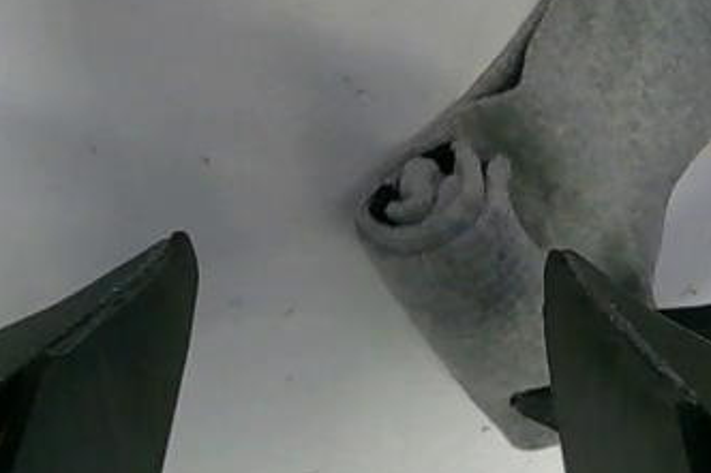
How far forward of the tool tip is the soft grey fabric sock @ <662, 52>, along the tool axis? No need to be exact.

around 0.08 metres

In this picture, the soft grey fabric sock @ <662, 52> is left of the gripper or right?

right

